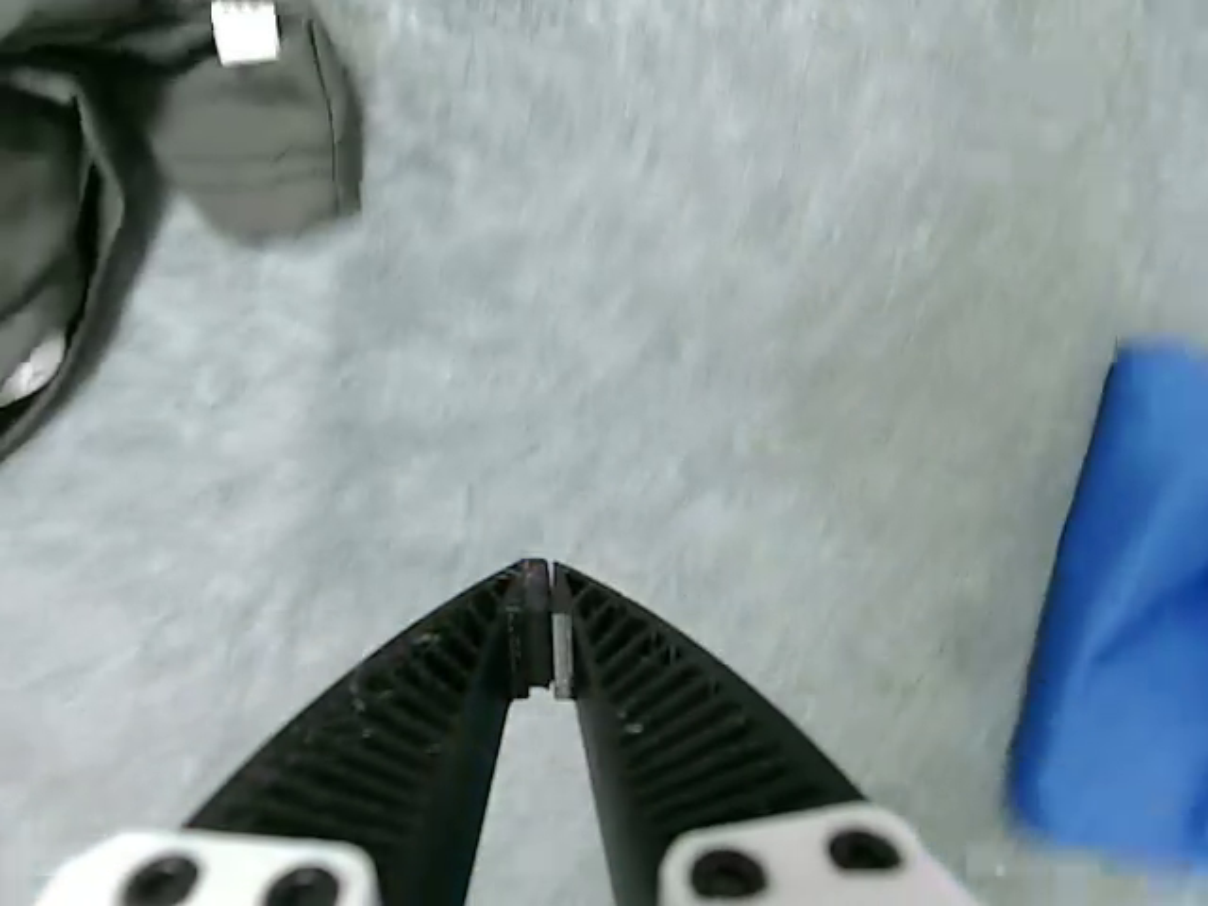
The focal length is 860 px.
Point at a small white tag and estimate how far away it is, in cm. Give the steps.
Position in the image: (253, 48)
Endpoints: (214, 33), (278, 33)
Span in the image = 278 − 214 = 64 px
True span ≈ 1.5 cm
Distance from the camera = focal length × true span ÷ span in the image = 860 × 1.5 ÷ 64 = 20.2 cm
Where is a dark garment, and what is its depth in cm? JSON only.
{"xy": [116, 85], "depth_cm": 21.8}
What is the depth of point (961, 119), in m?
0.229
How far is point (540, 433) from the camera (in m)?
0.236
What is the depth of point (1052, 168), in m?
0.230
